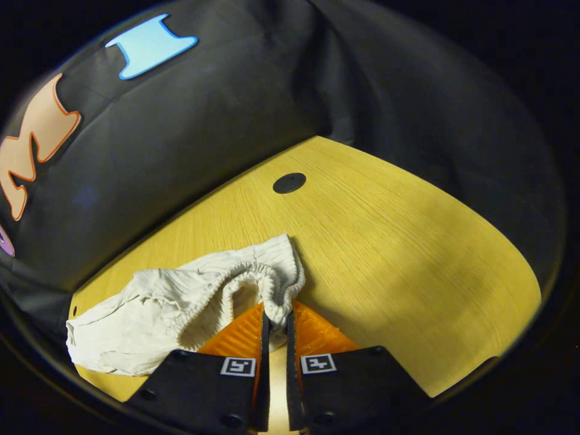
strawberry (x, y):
can't see any strawberry
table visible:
yes
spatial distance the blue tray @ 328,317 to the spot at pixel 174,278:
not in view
